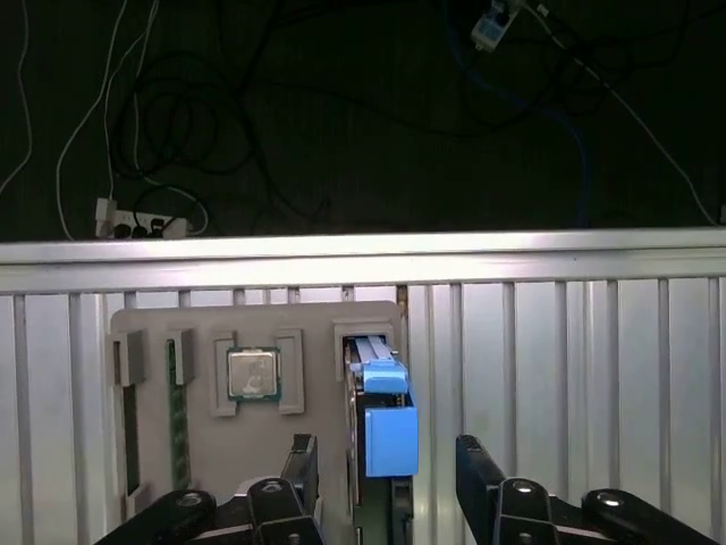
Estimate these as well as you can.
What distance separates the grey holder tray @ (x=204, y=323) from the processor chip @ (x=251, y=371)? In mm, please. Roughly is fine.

50 mm

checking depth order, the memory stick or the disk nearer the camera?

the disk

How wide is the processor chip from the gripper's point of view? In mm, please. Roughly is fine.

37 mm

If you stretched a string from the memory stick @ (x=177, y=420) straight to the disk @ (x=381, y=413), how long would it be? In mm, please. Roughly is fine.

195 mm

